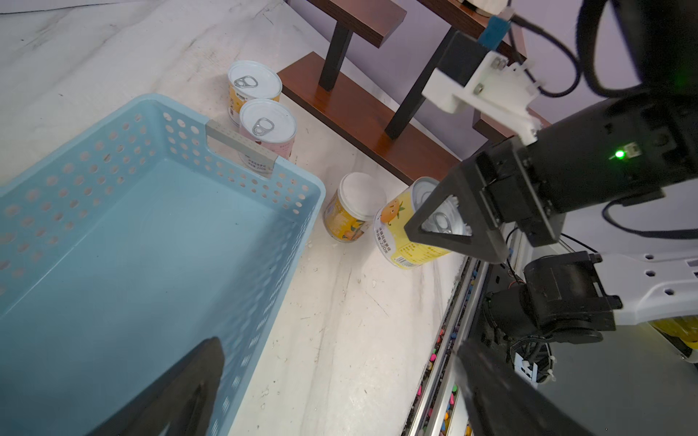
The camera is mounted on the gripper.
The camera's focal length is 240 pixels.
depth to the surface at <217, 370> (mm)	92
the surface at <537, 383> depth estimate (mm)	364
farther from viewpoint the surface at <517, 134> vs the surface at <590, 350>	surface at <590, 350>
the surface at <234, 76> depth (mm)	346
